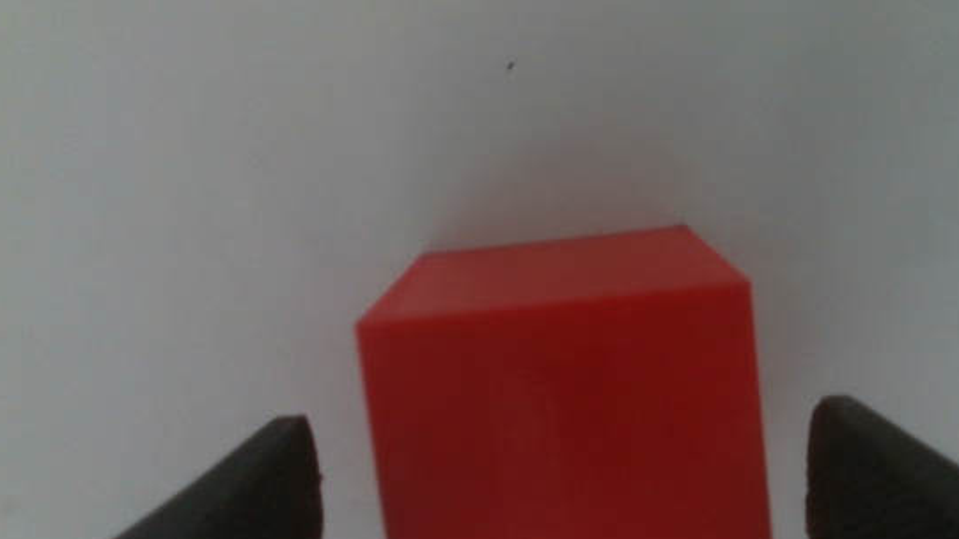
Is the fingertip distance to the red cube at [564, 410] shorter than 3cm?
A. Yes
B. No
A. Yes
